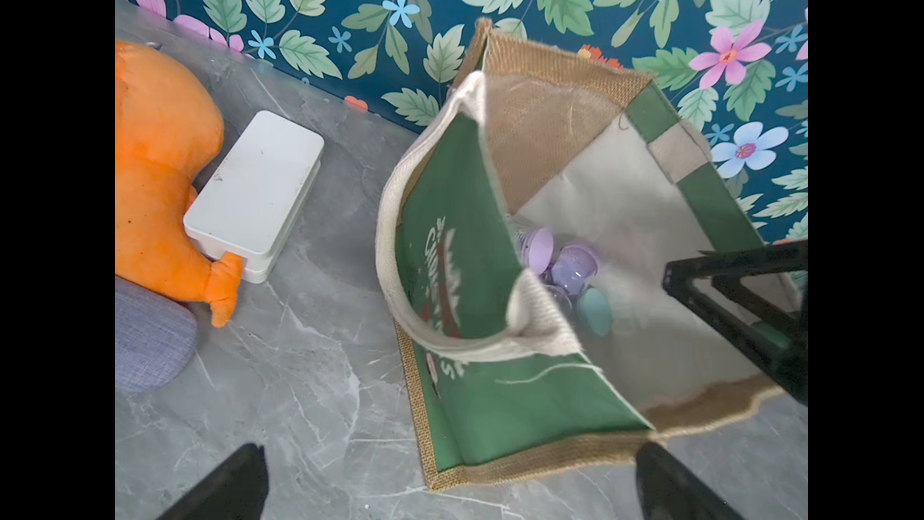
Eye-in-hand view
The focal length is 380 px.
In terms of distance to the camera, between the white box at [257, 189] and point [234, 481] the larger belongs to the white box at [257, 189].
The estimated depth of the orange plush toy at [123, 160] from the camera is 27.2 centimeters.
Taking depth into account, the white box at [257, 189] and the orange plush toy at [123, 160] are 8.9 centimeters apart.
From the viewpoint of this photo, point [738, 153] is 52.0 centimeters away.
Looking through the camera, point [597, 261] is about 38.7 centimeters away.
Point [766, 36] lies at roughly 40.2 centimeters from the camera.
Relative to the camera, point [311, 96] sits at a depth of 46.5 centimeters.
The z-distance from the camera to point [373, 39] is 44.3 centimeters.
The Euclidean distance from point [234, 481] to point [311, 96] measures 47.2 centimeters.
